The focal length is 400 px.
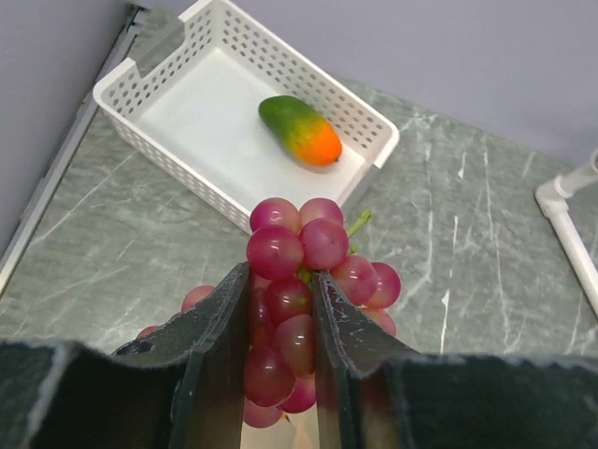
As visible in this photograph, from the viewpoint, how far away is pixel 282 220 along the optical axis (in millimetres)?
144

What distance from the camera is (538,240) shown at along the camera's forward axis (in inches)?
23.48

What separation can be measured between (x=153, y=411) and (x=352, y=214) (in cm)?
49.7

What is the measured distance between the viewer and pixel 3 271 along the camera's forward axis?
17.09 inches

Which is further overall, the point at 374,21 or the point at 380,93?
the point at 380,93

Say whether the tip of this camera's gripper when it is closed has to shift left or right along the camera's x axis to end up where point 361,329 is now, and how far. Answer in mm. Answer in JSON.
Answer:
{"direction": "right", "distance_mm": 19}

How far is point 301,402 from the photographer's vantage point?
0.429 feet

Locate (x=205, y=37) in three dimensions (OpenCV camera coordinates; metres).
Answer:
(-0.124, -0.246, 0.532)

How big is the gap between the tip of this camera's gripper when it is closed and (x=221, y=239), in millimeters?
352

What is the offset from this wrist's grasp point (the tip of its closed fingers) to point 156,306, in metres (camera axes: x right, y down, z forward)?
(-0.154, 0.073, 0.301)

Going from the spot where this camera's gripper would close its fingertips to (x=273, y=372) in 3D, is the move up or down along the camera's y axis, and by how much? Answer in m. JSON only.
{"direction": "down", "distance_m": 0.026}

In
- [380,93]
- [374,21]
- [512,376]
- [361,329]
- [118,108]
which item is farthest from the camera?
[380,93]

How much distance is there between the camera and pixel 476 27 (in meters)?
0.48

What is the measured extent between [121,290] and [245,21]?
0.36m

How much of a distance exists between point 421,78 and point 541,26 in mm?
156

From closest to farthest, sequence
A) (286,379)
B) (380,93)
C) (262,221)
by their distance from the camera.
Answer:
(286,379), (262,221), (380,93)

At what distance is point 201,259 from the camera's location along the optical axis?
47.7 cm

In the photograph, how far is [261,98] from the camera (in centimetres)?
55.9

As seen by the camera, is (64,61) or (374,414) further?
(64,61)

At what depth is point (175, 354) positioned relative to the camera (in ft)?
0.23

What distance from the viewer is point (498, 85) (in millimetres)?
556

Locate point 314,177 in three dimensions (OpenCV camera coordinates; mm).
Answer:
(21, -63, 540)

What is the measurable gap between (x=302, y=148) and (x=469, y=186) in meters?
0.28

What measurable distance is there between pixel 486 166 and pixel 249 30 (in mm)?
399

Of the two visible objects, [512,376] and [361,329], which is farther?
[361,329]

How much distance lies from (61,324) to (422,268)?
43.5 centimetres

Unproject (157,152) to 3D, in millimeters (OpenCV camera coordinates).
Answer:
(-155, -79, 443)
